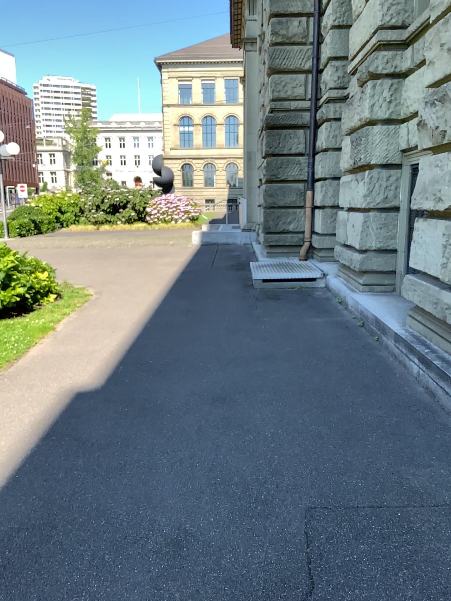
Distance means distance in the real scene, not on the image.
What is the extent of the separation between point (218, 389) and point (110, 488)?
4.54 feet

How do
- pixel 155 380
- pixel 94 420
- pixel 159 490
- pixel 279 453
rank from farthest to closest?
pixel 155 380 > pixel 94 420 > pixel 279 453 > pixel 159 490

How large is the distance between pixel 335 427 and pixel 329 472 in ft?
1.72

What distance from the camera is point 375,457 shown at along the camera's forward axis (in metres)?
2.82

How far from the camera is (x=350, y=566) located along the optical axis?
2045 millimetres

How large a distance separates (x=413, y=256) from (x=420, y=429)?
6.28 ft

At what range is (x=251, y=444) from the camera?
119 inches

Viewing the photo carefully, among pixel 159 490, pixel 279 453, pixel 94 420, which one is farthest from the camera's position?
pixel 94 420

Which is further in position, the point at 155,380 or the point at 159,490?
the point at 155,380

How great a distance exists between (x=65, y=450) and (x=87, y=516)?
67 cm

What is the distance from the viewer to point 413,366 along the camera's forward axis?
13.4 feet

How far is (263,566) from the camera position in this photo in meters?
2.06

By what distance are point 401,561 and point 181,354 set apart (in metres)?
2.84

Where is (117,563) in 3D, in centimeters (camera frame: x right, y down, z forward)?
(-44, 111, 208)

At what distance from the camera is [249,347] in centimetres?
474

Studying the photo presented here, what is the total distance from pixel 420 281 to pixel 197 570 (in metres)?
3.18

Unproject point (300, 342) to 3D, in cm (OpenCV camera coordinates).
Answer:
(73, 47, 482)

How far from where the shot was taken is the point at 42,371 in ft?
13.9

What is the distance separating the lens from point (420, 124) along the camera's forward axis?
422cm

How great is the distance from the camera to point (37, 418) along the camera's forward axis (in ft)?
11.1

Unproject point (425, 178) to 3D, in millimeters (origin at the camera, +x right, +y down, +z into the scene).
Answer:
(1684, -970, 4219)

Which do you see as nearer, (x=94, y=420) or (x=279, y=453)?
(x=279, y=453)
